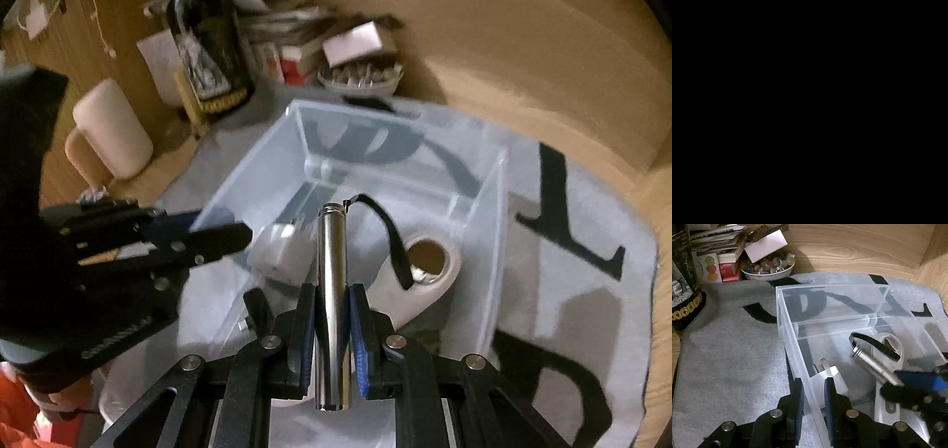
**Question:** How much farther off is the surface at <750, 242> than the grey mat at <729, 357>?
**Answer:** 4.8 cm

**Question:** Estimate how far from the lens the surface at <768, 431> is.
**Answer:** 6.2 cm

**Question:** From the camera, how far is the surface at <762, 265>?
**Answer:** 25.5 cm

**Question:** From this vantage point, how far off is the surface at <843, 378>?
**Answer:** 18.5 cm

